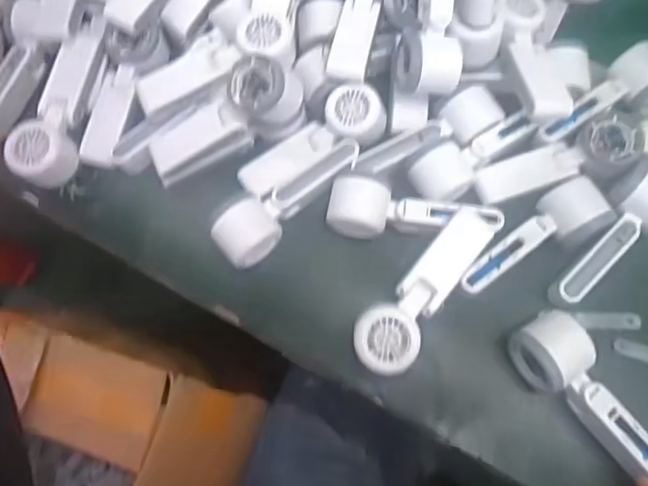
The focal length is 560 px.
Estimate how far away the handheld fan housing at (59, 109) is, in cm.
58.2
